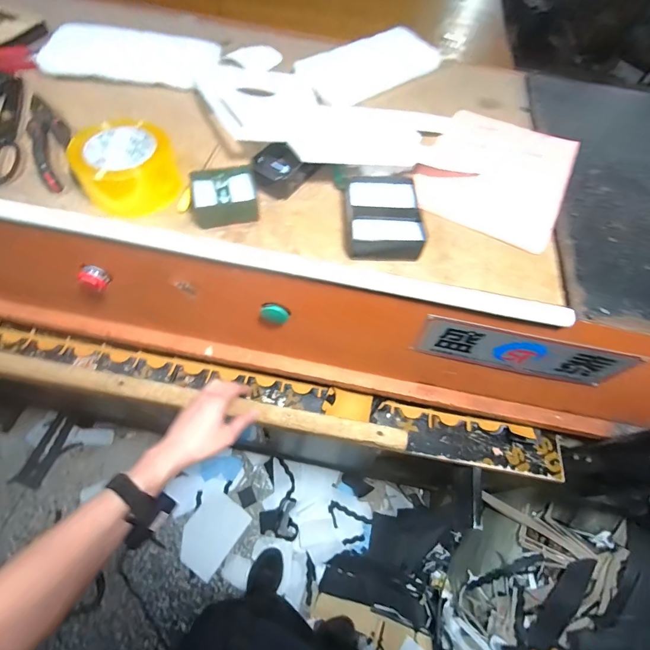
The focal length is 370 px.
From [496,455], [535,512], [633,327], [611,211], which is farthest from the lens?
[535,512]

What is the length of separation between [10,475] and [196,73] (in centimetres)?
163.5

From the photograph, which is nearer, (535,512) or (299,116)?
(299,116)

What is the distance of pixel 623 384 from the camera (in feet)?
2.34

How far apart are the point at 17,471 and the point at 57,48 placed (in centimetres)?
152.7

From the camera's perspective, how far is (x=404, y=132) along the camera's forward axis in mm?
549

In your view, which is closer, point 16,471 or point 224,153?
point 224,153

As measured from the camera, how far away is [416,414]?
2.292 ft

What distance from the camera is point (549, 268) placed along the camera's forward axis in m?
0.45

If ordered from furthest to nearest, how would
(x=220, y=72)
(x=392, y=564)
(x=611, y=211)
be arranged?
(x=392, y=564) > (x=220, y=72) > (x=611, y=211)

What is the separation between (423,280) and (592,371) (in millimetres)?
283

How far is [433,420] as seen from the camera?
2.283ft

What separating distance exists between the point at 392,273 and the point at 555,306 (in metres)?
0.19

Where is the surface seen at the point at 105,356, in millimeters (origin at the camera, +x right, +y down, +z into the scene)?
(-421, 60, 705)

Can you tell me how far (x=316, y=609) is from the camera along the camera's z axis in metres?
1.30

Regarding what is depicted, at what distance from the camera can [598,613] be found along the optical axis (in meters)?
0.97

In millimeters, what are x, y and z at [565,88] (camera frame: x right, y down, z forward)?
(437, -431, 669)

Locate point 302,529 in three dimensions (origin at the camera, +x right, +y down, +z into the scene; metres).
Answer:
(-0.087, 0.780, 1.404)

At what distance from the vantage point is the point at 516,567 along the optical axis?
3.633 ft

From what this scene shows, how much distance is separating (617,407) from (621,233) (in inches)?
15.97

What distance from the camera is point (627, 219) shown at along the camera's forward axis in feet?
1.68

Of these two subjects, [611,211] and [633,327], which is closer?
[633,327]

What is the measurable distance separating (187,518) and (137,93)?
1.40 meters
